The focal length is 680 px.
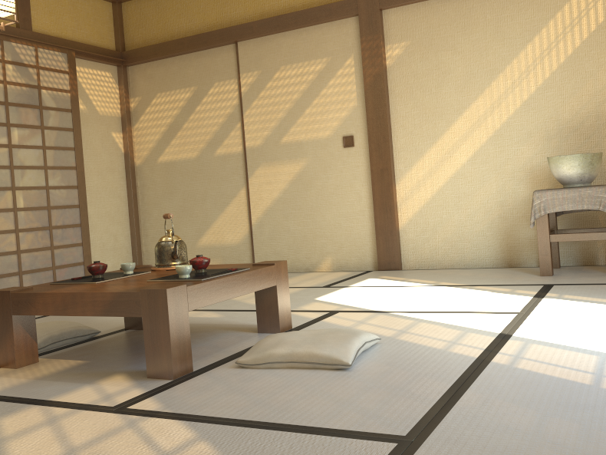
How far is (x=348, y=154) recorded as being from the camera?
605cm

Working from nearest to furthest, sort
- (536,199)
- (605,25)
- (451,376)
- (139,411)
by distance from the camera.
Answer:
(139,411)
(451,376)
(536,199)
(605,25)

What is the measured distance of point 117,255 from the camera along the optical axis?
6917 mm

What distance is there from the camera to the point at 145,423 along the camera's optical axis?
6.84ft

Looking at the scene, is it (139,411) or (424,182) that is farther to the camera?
(424,182)

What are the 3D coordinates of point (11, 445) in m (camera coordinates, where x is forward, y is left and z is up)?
(1.96, 0.85, -0.63)

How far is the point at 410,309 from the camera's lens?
3811 mm

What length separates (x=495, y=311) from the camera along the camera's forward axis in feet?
11.7

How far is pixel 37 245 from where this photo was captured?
19.2 feet

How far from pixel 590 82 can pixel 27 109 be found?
15.1 feet

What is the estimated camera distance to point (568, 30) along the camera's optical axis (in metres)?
5.20

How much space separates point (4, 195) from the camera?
5.57 metres

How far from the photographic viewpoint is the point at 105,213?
6.78 meters

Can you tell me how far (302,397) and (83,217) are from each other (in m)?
4.65

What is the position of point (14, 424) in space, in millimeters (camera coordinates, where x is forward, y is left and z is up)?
(2155, 927, -633)

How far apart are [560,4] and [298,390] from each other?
414cm

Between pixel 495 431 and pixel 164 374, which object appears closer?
pixel 495 431

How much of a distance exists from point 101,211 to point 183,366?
4422mm

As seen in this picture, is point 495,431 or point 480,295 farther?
point 480,295

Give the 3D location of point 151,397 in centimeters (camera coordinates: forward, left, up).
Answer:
(238, 53, -59)

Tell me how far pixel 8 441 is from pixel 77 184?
15.2 feet

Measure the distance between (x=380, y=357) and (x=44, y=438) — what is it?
130 cm

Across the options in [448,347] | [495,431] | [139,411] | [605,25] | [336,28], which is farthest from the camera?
[336,28]
